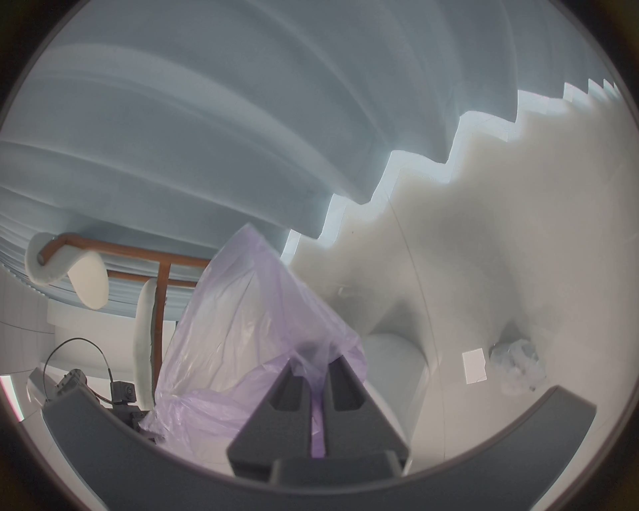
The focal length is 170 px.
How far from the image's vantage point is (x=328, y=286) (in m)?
0.472

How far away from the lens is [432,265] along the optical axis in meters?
0.297

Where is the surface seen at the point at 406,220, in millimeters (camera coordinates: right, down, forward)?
(196, -81, 349)

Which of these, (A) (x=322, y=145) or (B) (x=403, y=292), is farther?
(B) (x=403, y=292)

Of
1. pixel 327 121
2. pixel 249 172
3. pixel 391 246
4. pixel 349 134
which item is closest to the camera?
pixel 327 121

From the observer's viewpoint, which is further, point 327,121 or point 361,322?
point 361,322

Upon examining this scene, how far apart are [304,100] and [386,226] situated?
0.988 ft

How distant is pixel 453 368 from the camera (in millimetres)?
227

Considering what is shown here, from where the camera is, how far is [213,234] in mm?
423

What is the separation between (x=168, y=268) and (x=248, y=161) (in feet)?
1.057

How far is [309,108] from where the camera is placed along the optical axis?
0.200 m

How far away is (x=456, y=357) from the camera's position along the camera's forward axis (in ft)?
0.754

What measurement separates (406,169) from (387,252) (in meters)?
0.210

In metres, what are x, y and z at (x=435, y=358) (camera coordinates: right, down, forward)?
(0.222, 0.193, 0.256)

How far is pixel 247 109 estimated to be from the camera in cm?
16.2

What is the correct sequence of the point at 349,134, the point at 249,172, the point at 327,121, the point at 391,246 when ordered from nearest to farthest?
the point at 327,121
the point at 349,134
the point at 249,172
the point at 391,246

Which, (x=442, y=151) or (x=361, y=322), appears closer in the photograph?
(x=442, y=151)

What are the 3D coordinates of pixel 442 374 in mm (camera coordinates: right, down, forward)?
(233, 221, 237)

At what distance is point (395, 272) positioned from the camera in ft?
1.144

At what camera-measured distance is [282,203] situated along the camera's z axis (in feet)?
1.219

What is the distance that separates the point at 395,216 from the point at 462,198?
14.9 cm

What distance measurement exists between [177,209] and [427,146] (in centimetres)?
57.2

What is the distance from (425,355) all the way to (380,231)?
0.284 m
